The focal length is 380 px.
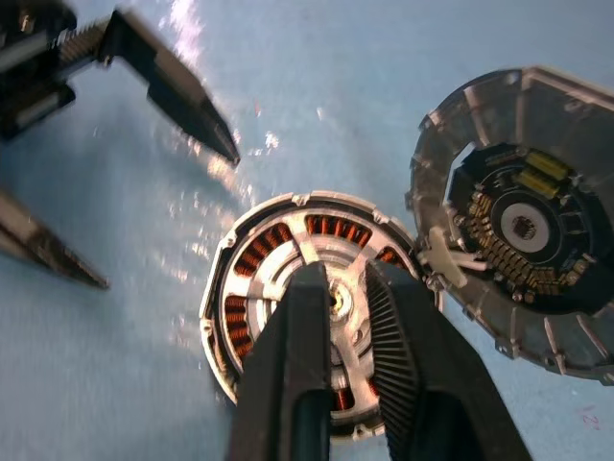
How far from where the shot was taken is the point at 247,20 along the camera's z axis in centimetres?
24.1

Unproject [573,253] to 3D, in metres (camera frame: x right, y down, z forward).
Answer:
(0.073, 0.006, 0.102)

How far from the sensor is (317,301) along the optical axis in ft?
0.259

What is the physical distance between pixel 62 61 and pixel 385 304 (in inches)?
5.78

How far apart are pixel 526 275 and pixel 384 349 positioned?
0.064m

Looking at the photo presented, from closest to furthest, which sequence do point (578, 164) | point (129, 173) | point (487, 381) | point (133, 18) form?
point (487, 381) → point (578, 164) → point (133, 18) → point (129, 173)

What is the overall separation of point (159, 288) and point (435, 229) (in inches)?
4.66

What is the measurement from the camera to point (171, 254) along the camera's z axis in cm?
17.5

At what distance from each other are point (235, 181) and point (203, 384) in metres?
0.097

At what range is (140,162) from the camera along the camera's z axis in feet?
0.622

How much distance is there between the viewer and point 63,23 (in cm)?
12.7

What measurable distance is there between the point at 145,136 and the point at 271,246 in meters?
0.096

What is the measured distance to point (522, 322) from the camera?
0.376 feet

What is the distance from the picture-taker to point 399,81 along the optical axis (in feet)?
0.816

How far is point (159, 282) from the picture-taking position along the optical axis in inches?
6.64

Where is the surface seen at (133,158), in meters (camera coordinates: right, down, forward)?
(-0.085, -0.036, 0.189)

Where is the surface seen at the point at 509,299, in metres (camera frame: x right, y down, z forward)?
(0.066, 0.022, 0.120)

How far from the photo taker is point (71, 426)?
14.4 cm

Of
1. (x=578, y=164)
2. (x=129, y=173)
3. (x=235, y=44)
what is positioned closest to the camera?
(x=578, y=164)

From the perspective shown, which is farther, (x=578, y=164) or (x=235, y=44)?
(x=235, y=44)

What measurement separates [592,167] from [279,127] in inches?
6.17

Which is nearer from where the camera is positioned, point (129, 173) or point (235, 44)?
point (129, 173)

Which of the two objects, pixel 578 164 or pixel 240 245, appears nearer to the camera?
pixel 578 164
